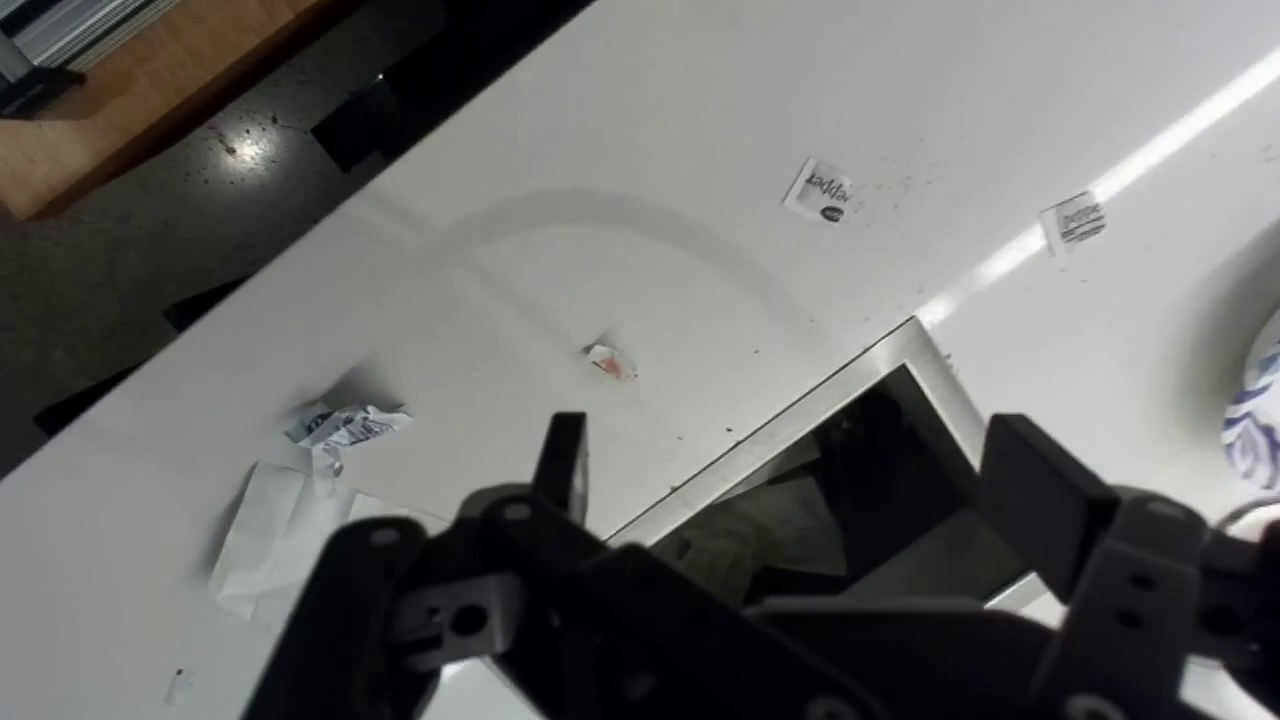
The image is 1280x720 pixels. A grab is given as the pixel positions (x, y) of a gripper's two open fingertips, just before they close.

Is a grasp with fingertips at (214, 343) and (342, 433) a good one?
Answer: No

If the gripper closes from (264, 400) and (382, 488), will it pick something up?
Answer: Yes

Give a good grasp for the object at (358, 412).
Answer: [[300, 504], [400, 372]]

